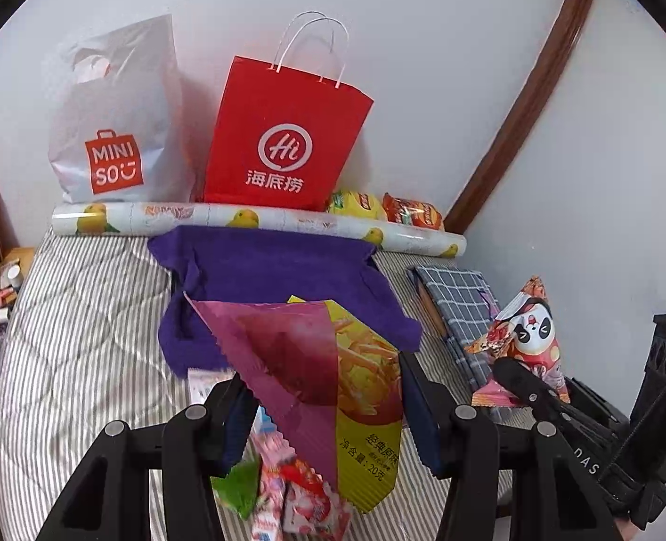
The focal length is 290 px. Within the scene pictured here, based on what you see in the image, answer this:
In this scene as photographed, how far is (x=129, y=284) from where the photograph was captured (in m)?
0.325

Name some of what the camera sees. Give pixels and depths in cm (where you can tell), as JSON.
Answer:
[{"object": "red paper bag", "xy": [283, 144], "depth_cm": 42.0}, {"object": "purple towel", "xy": [264, 276], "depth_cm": 43.3}, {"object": "striped bed", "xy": [81, 332]}, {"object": "white Miniso bag", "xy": [114, 144], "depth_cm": 29.0}, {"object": "panda bag", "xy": [531, 327], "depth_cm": 15.3}, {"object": "rolled lemon-print sheet", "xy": [250, 222], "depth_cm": 44.0}]

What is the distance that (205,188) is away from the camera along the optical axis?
438 millimetres

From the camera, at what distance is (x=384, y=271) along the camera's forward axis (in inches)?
22.34

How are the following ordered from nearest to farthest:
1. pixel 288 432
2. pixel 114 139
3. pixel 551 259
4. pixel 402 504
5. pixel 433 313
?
pixel 288 432
pixel 402 504
pixel 114 139
pixel 433 313
pixel 551 259

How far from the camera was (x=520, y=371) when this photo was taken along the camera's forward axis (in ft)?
0.497

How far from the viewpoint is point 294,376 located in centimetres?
9.6

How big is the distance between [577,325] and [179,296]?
2.663 ft

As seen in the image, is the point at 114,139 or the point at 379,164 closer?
the point at 114,139

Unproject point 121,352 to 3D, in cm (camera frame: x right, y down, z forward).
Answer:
(-24.7, 9.3, 26.1)

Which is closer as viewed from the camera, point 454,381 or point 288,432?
point 288,432

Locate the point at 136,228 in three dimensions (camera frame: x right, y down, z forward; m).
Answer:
(-0.296, -0.067, 0.362)

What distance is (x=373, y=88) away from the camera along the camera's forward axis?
0.500m

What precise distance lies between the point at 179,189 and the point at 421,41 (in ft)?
1.792

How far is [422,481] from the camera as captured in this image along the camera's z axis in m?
0.284

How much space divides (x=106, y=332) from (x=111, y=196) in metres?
0.208

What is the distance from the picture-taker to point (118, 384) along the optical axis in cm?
23.5

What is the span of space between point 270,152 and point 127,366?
1.201 ft
